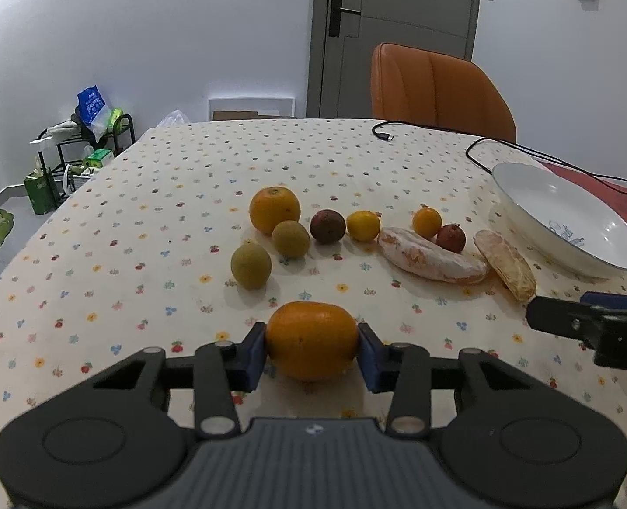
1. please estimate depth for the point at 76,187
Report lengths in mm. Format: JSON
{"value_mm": 1356}
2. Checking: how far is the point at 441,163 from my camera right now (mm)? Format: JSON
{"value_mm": 408}
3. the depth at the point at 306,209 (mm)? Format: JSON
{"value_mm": 287}
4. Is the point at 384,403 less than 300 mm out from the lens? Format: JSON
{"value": true}
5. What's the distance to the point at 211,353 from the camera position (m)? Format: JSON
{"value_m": 0.095}
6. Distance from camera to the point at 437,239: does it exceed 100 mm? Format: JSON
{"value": true}
